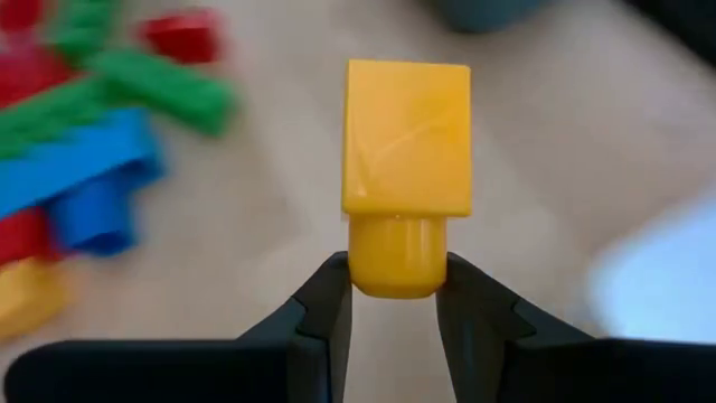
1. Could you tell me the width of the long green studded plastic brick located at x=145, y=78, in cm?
Roughly 3.9 centimeters
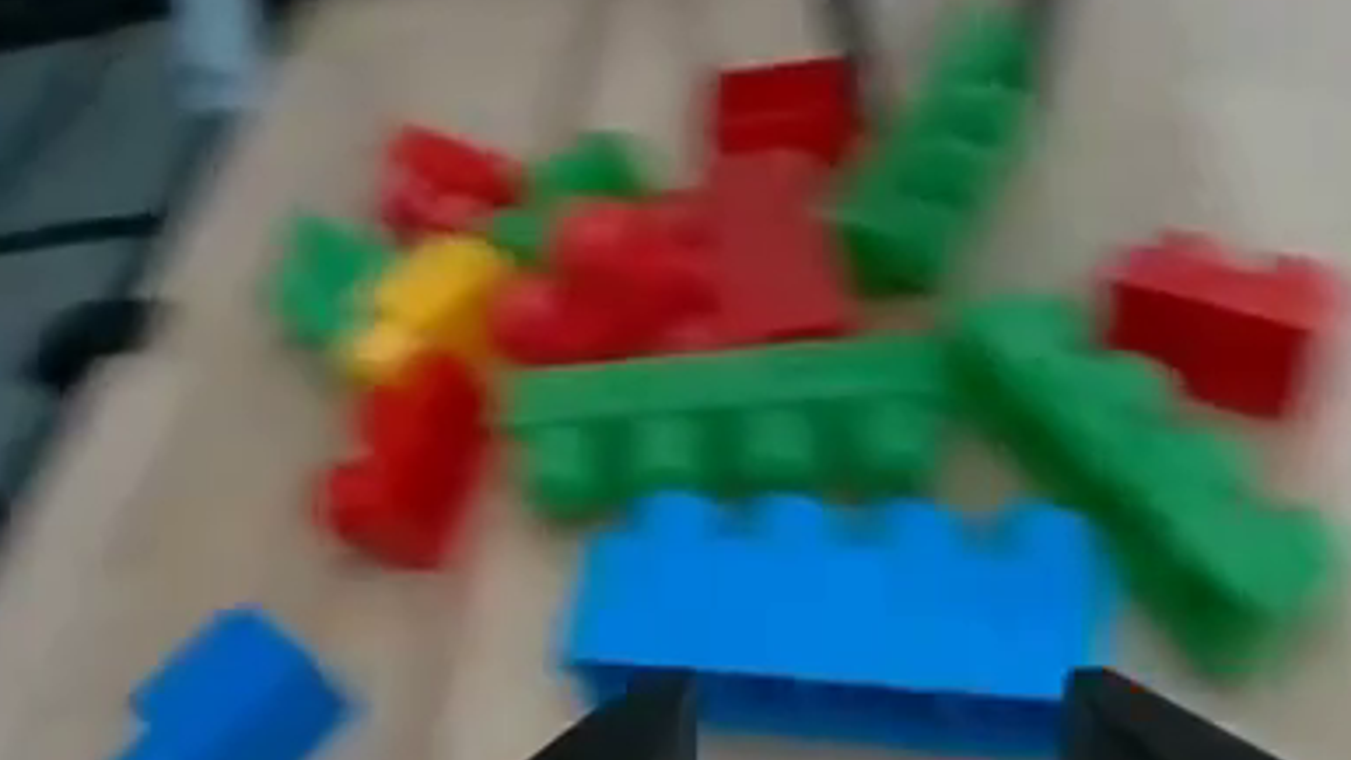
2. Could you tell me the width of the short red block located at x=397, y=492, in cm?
Roughly 3.8 centimeters
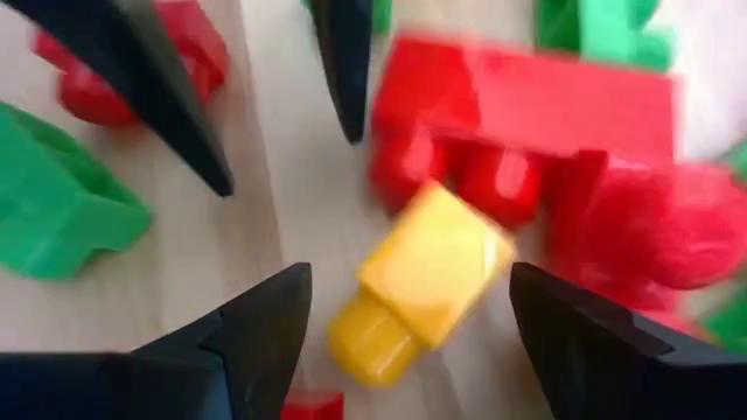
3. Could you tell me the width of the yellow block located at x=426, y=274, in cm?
Roughly 3.0 centimeters
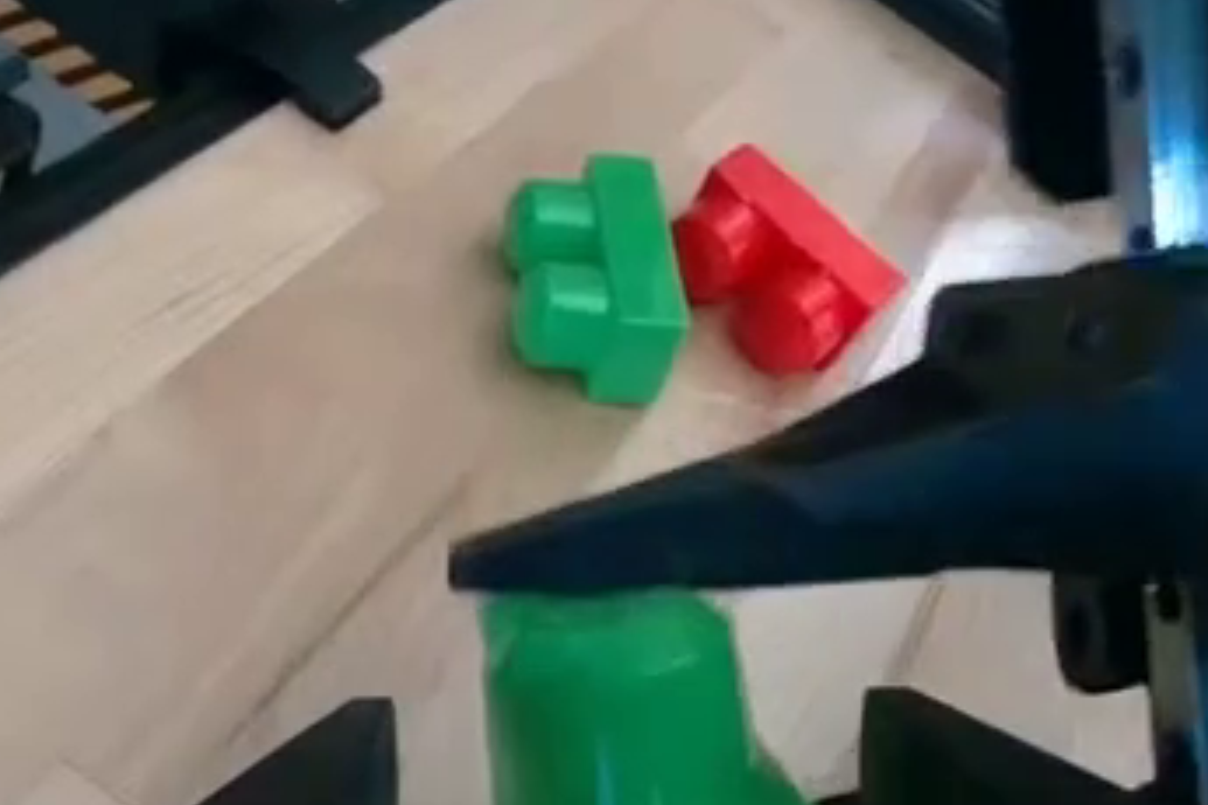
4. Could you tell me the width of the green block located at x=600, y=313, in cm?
Roughly 4.1 centimeters
